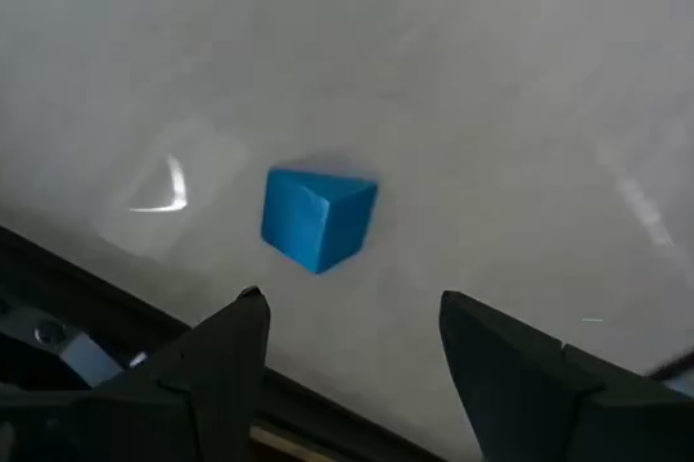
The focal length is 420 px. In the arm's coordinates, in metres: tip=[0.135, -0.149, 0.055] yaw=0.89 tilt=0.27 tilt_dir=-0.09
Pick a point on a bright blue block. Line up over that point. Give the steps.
Bright blue block: pixel (318, 218)
Spot straight below the gripper: (326, 214)
Gap right in the image: about -0.003 m
Gap up in the image: about -0.003 m
Image right, in the arm's axes = (cos(yaw), sin(yaw)) = (cos(0.89), sin(0.89)) = (0.629, 0.777)
Image up, in the arm's axes = (-sin(yaw), cos(yaw)) = (-0.777, 0.629)
Move = gap right * image right + gap up * image up = -0.003 * (0.629, 0.777) + (-0.003) * (-0.777, 0.629) = (0.000, -0.004) m
New position = tip + move = (0.135, -0.149) + (0.000, -0.004) = (0.135, -0.153) m
Length of the move = sqrt(0.000^2 + (-0.004)^2) = 0.004 m
Lined up to begin with (within 0.02 m)? 0.004 < 0.02, so yes
